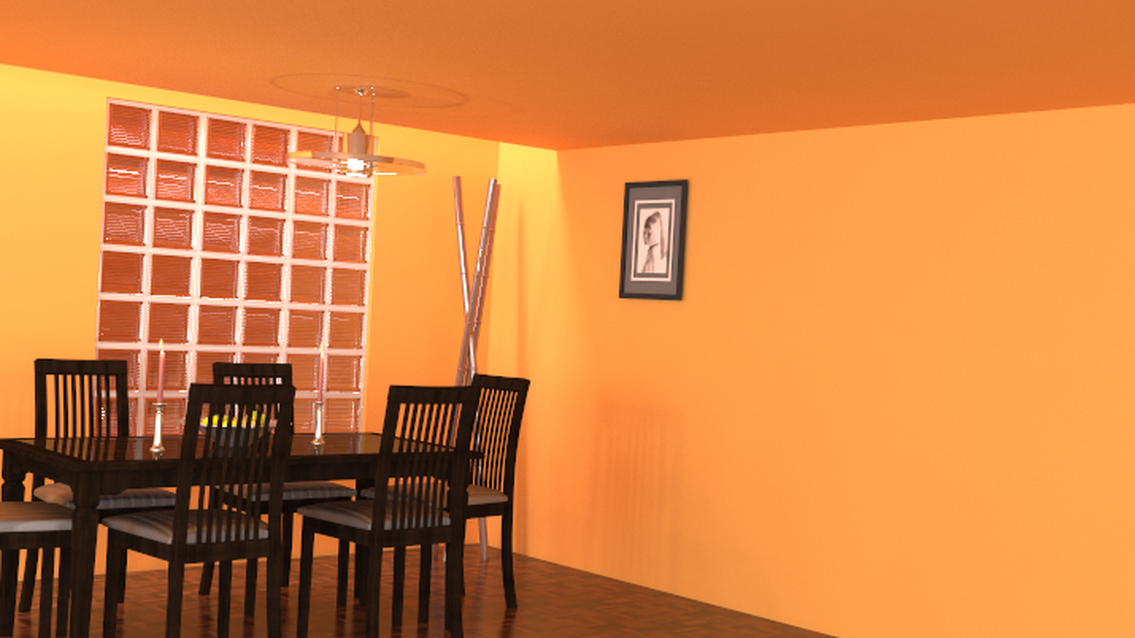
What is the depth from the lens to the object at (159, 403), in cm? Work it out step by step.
Opposite edges: (160, 339), (157, 456)
Real size across the line of sight: about 33.7 cm
Size in the image = sqrt((160 - 157)^2 + (456 - 339)^2) = 117 px
Focal length: about 1410 px
Depth = focal length * real size / size in the image = 1410 * 33.7 / 117 = 406.1 cm
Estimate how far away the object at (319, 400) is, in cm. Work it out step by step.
Opposite edges: (321, 353), (318, 448)
Real size across the line of sight: about 30.4 cm
Size in the image = sqrt((321 - 318)^2 + (448 - 353)^2) = 95 px
Depth = focal length * real size / size in the image = 1410 * 30.4 / 95 = 451.2 cm
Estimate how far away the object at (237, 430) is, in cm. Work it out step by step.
Opposite edges: (183, 432), (293, 428)
Real size across the line of sight: about 33.4 cm
Size in the image = sqrt((293 - 183)^2 + (432 - 428)^2) = 110 px
Depth = focal length * real size / size in the image = 1410 * 33.4 / 110 = 428.1 cm
